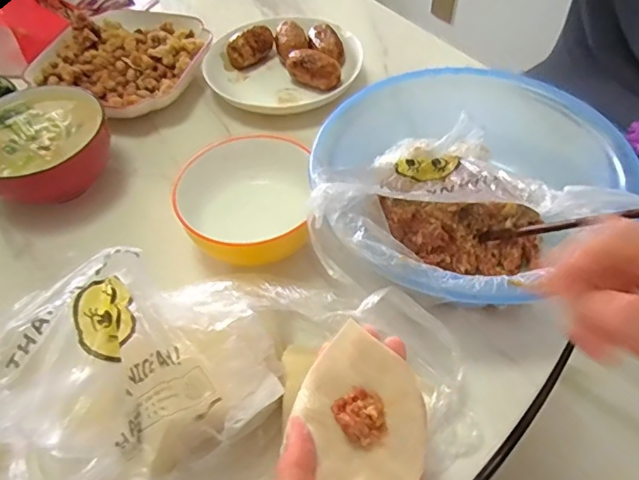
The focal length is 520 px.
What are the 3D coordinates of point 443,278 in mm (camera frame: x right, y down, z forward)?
(81, 25, 336)

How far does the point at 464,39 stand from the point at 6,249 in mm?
1649

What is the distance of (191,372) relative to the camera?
0.953 feet

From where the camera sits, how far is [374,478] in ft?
0.867

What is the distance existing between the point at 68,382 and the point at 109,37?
463 millimetres

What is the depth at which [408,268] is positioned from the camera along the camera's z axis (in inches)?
13.32

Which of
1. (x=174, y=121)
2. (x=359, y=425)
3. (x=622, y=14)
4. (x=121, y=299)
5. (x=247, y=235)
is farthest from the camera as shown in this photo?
(x=622, y=14)

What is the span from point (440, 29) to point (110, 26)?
133.7 centimetres

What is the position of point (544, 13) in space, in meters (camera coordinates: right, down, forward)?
(0.701, -0.705, 1.628)

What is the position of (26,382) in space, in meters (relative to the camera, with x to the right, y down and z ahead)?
(-0.151, 0.074, 0.266)

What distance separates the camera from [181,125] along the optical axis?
1.879ft

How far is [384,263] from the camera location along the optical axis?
13.43 inches

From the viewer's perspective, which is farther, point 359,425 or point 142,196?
point 142,196

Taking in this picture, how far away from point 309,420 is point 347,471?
3.3 cm

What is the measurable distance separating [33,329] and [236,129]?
1.072 ft

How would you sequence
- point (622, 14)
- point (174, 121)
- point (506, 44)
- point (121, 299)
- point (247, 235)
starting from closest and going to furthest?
point (121, 299) → point (247, 235) → point (174, 121) → point (622, 14) → point (506, 44)

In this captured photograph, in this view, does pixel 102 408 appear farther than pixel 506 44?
No

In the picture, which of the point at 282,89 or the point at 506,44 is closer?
the point at 282,89

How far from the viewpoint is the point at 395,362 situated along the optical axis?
0.282 meters

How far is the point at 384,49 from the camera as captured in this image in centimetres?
64.9

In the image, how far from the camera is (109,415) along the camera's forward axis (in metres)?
0.285

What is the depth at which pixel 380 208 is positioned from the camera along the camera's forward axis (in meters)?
0.417

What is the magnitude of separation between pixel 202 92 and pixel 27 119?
193mm
